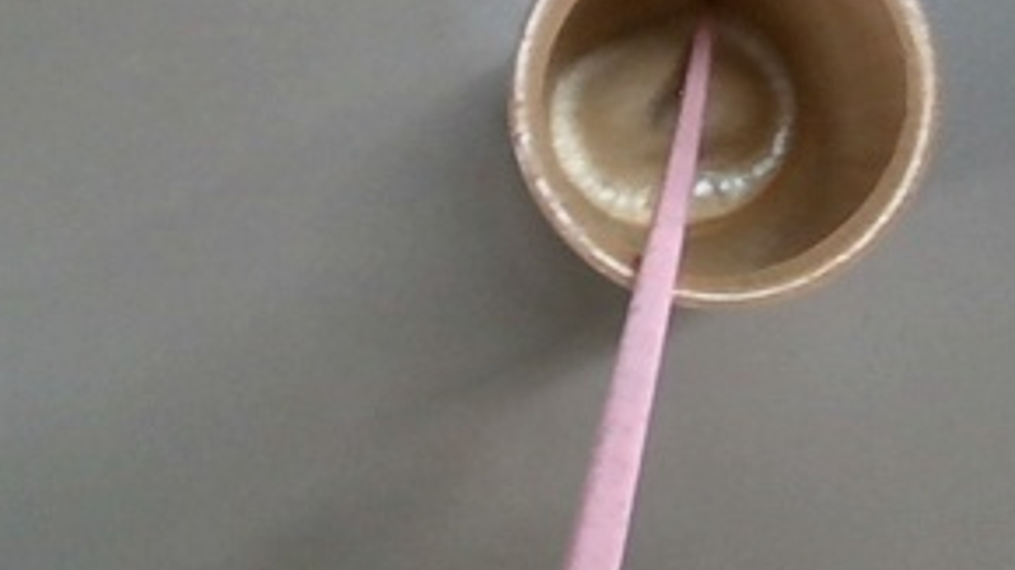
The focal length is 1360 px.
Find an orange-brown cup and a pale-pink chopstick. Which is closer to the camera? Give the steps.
Orange-brown cup: pixel (824, 75), depth ≈ 32.3 cm
Pale-pink chopstick: pixel (607, 512), depth ≈ 19.5 cm
Depths: 19.5 < 32.3
Answer: pale-pink chopstick
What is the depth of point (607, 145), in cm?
35.0
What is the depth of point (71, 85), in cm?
36.1
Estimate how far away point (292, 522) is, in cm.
36.7
